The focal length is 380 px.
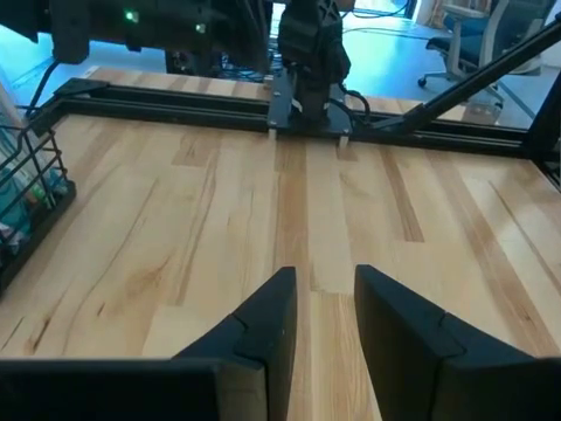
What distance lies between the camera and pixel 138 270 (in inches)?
13.86

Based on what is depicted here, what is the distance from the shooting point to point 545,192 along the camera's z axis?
515mm

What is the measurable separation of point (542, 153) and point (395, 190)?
27.9 cm

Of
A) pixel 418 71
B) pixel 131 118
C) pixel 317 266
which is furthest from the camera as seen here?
pixel 418 71

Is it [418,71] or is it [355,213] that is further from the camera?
[418,71]

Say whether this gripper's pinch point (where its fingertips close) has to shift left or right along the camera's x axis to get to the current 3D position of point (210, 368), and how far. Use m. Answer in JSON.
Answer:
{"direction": "left", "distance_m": 0.021}

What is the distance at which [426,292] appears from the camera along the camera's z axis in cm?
35.7

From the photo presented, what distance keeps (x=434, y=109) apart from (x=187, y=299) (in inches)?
17.03

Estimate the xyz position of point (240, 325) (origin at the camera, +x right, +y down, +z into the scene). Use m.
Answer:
(-0.007, 0.021, 0.069)

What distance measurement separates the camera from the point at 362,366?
294 mm

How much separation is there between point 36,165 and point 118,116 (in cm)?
23.2

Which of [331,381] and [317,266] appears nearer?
[331,381]

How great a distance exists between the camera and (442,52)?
225.0 centimetres

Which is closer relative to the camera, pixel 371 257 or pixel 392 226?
pixel 371 257

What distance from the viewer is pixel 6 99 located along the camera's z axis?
0.331 m

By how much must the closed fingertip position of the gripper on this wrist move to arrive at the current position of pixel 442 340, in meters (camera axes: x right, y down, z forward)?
(0.013, 0.002, -0.046)

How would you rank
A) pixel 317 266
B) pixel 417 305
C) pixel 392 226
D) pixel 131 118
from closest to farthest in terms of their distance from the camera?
pixel 417 305 → pixel 317 266 → pixel 392 226 → pixel 131 118

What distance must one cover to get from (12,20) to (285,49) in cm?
31.0

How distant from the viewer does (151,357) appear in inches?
11.35

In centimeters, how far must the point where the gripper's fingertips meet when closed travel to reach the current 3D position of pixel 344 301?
24.6

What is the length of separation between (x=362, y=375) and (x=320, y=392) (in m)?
0.037

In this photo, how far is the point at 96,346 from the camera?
0.955 feet

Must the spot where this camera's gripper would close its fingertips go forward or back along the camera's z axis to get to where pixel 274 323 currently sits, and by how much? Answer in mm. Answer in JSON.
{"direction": "back", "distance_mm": 39}

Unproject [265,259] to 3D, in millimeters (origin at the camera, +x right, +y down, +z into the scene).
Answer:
(-14, 48, 375)

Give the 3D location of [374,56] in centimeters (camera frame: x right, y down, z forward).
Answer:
(85.2, -138.8, 339.1)

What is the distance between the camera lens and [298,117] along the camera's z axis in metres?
0.560

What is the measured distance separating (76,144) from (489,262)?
52.5 cm
